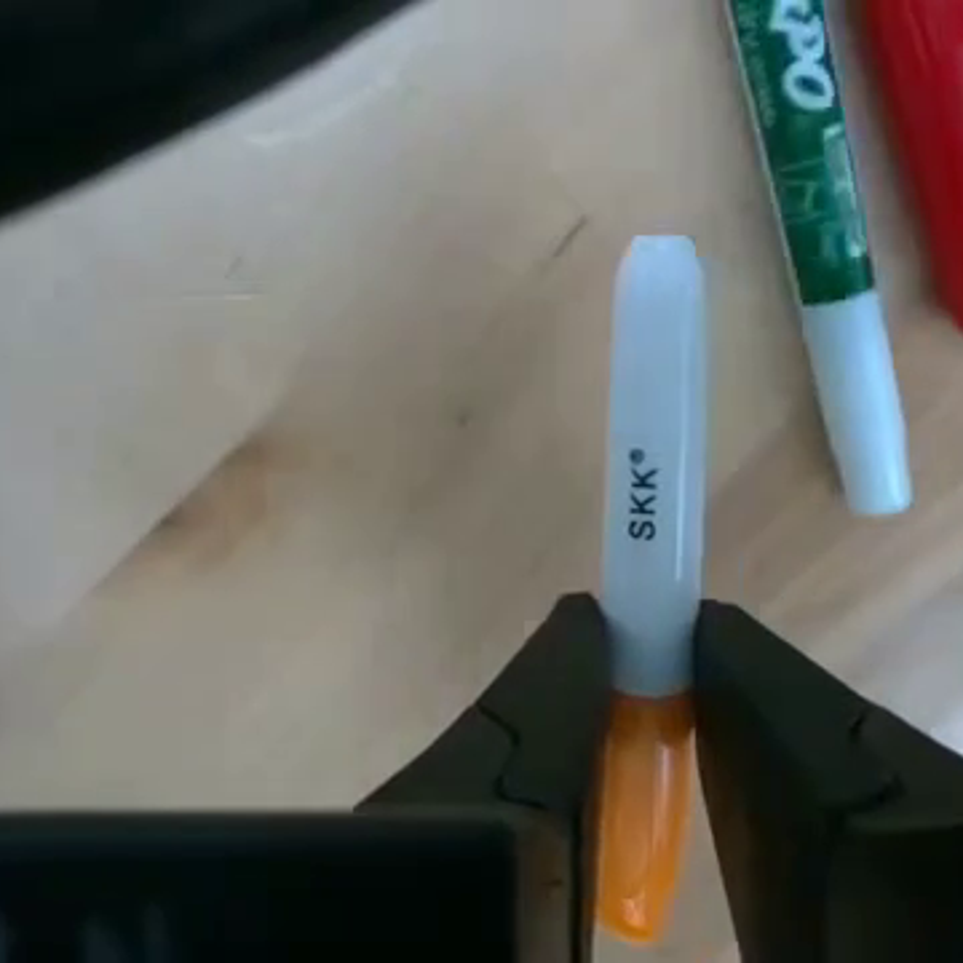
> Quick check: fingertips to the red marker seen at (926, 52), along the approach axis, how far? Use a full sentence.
To be level with the red marker seen at (926, 52), the gripper must still advance 1.4 centimetres.
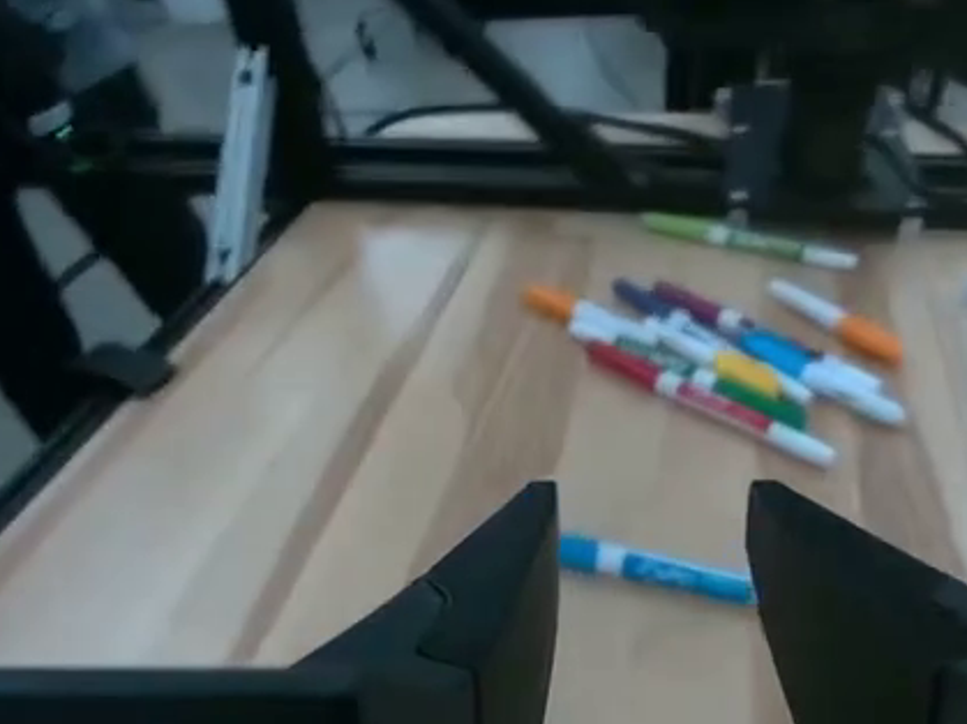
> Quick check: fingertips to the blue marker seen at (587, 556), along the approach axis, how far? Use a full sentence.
To be level with the blue marker seen at (587, 556), the gripper must still advance 14.9 centimetres.
